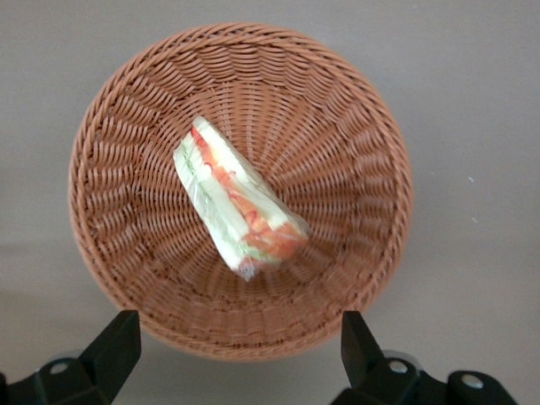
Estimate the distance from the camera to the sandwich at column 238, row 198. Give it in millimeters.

237 mm

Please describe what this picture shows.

The picture shows a wrapped sandwich lying in a round brown wicker basket on a plain grey surface, with two black gripper fingers visible at the bottom edge.

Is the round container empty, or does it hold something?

It holds one item.

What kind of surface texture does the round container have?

It has a woven, wicker-like texture with a braided rim.

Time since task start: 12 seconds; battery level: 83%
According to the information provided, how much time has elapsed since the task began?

12 seconds

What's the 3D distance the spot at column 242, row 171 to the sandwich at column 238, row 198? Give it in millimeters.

25 mm

